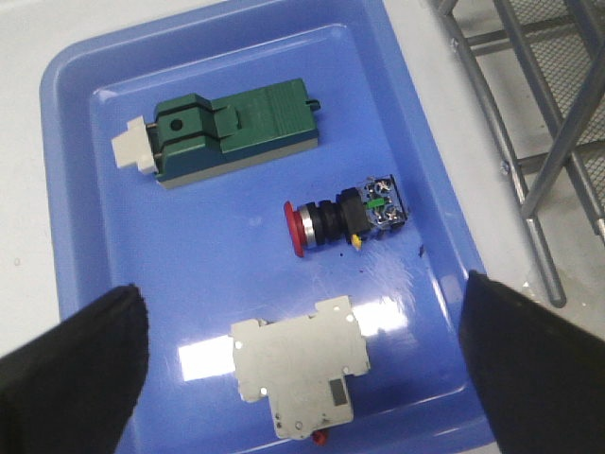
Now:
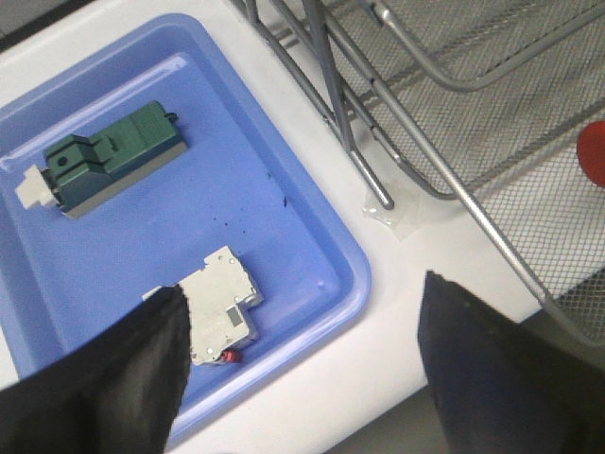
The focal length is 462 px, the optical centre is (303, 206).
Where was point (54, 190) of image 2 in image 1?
[156, 155]
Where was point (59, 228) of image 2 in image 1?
[147, 194]
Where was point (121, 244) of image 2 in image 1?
[213, 238]
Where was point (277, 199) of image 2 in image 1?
[412, 243]
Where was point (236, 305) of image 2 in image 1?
[343, 377]
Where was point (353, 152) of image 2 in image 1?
[530, 219]
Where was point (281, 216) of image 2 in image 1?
[411, 267]
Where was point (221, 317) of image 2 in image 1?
[322, 387]
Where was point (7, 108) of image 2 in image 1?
[124, 34]
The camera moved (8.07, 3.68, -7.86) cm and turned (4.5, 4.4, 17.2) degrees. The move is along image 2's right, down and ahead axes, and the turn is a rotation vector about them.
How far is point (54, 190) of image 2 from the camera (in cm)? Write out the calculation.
In image 1: (156, 155)
Lens distortion: small
Without the rotation = (156, 155) rotated by (-4.5, -4.4, -17.2) degrees = (113, 242)
Disparity in x = 113 - 54 = 59 px
Pixels from centre = 113 - 303 = -190 px
Depth = (focal length * move right - pixels from centre * move ahead) / disparity = (462 * 8.07 - (-190) * (-7.86)) / 59 = (3728.34 - 1493.4) / 59 = 2234.94 / 59 = 37.9 cm
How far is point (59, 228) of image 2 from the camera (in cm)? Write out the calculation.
In image 1: (147, 194)
Lens distortion: small
Without the rotation = (147, 194) rotated by (-4.5, -4.4, -17.2) degrees = (115, 284)
Disparity in x = 115 - 59 = 56 px
Pixels from centre = 115 - 303 = -188 px
Depth = (focal length * move right - pixels from centre * move ahead) / disparity = (462 * 8.07 - (-188) * (-7.86)) / 56 = (3728.34 - 1477.68) / 56 = 2250.66 / 56 = 40.2 cm
